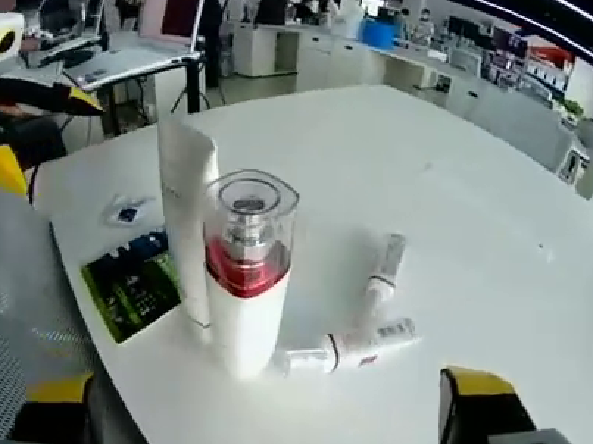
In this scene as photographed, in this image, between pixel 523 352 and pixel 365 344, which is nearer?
pixel 365 344

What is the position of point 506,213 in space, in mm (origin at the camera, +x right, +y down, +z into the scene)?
(397, -20, 486)

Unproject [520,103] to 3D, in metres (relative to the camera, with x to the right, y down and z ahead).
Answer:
(0.899, -0.480, 0.931)

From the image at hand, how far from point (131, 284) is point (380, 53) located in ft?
8.812

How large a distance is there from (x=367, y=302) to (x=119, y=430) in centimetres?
24.7

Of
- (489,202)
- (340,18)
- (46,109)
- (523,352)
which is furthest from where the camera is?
(340,18)

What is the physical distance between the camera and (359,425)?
0.201 metres

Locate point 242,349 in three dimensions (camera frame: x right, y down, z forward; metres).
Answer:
(-0.034, 0.082, 0.185)

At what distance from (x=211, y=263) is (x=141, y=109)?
227.7cm

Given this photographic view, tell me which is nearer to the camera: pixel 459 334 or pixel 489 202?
pixel 459 334

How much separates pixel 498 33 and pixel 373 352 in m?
5.286

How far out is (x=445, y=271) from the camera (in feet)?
1.141

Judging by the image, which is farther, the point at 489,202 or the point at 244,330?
the point at 489,202

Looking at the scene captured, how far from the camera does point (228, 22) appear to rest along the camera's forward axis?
328.2 centimetres

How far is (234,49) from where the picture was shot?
11.179ft

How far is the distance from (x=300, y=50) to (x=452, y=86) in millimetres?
1629

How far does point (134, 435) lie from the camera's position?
168 millimetres

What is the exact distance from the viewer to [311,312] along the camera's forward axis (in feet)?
0.923

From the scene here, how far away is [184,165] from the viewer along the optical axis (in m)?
0.147

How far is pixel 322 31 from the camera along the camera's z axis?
2.780 metres

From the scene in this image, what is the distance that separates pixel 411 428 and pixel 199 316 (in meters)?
0.196

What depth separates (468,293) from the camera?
0.324m

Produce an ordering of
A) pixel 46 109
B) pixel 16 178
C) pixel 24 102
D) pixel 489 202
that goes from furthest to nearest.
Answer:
pixel 489 202
pixel 46 109
pixel 24 102
pixel 16 178
